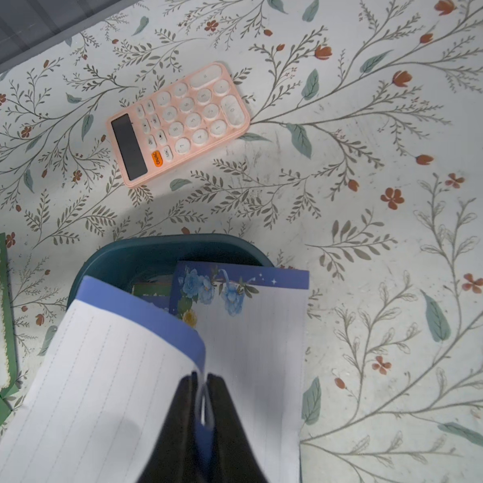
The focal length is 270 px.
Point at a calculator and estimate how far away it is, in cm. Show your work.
Pixel: (172, 126)
Opposite edges: (114, 154), (238, 93)
Apparent size = sqrt((238 - 114)^2 + (154 - 93)^2) = 138 px
Actual size ≈ 14.1 cm
Depth = focal length * actual size / apparent size = 270 * 14.1 / 138 = 27.6 cm
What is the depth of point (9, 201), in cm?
33.3
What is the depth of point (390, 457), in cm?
19.5
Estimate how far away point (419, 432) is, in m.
0.194
